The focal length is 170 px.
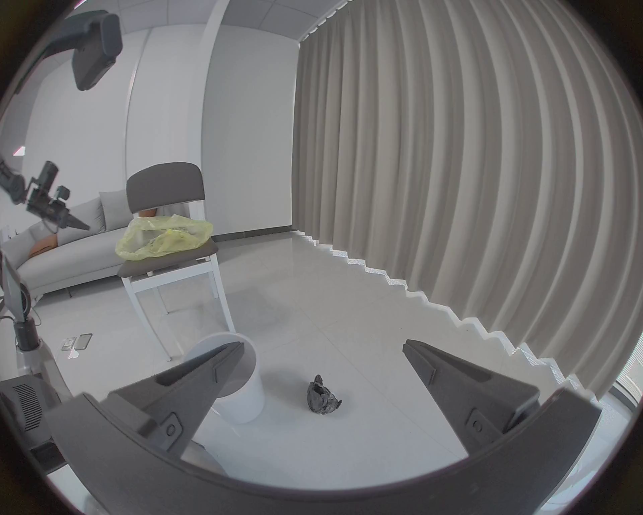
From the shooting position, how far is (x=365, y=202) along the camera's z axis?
1360mm

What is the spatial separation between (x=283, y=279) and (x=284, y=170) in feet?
5.306

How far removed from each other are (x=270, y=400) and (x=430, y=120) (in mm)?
1513

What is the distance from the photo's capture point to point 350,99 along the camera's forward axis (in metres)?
1.164

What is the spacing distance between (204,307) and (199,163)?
107.6 cm

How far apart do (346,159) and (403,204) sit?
0.726 metres

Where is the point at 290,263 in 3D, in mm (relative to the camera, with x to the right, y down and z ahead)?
(-273, 49, 1530)

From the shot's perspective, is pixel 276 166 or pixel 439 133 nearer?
pixel 439 133

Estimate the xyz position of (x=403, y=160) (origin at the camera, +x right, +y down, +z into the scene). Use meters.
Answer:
(0.529, -0.626, 0.963)

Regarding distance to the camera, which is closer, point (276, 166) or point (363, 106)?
point (363, 106)

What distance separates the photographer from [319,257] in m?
1.680

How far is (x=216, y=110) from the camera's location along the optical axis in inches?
55.44

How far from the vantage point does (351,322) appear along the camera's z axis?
34.35 inches

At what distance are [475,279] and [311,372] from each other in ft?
2.947

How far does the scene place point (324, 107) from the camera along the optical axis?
56.50 inches

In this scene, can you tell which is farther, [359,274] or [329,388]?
[359,274]

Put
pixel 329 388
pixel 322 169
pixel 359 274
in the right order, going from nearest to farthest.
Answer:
pixel 329 388 < pixel 359 274 < pixel 322 169

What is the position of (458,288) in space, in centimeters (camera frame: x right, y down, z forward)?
(78.7, 17.7, 82.5)

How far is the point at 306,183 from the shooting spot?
1972 mm

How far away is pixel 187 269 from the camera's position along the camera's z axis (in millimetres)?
525

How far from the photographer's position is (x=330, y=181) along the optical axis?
5.383 feet

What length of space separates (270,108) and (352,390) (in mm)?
2747

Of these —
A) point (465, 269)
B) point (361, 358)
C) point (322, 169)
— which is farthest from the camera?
point (322, 169)
